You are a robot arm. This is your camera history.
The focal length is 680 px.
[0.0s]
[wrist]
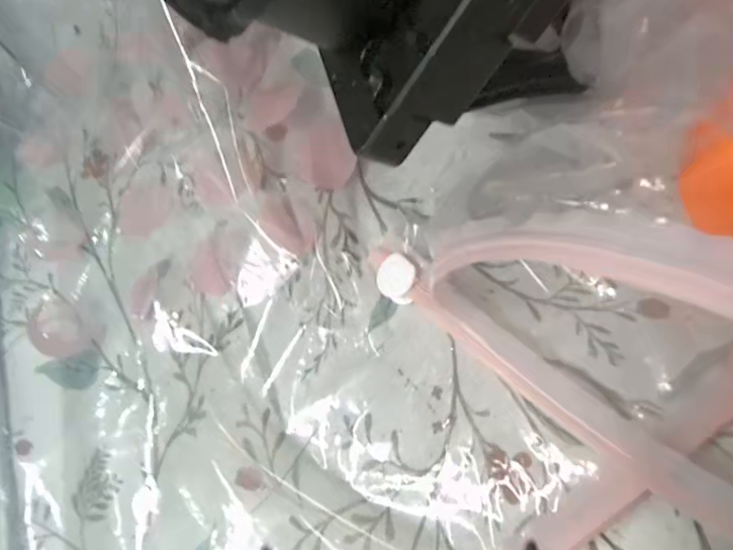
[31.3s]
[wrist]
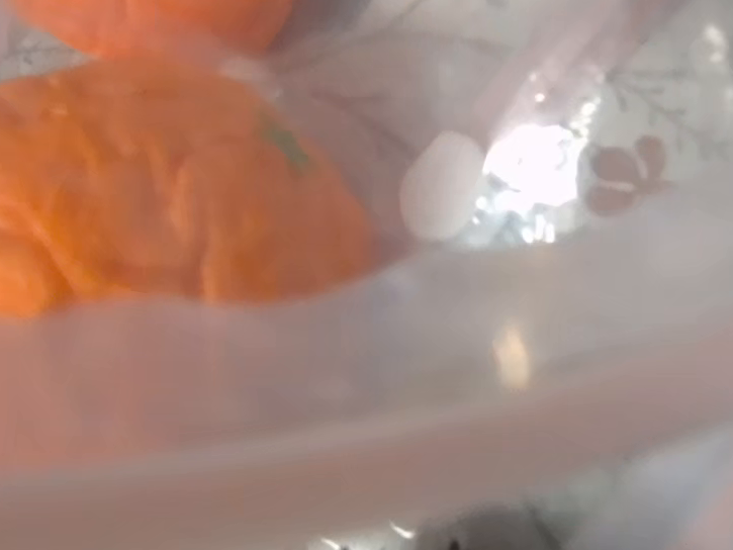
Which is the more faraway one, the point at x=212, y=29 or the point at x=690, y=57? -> the point at x=212, y=29
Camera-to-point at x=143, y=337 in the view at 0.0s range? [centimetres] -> approx. 28.6 centimetres
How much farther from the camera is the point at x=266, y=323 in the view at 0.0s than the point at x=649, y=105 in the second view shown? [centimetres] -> 17.4 centimetres
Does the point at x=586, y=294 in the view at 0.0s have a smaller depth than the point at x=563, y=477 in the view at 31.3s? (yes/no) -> no
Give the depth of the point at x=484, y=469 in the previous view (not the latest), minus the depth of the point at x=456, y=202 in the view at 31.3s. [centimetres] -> 11.0 centimetres
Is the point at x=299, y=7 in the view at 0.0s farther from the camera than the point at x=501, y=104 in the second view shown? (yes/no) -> yes
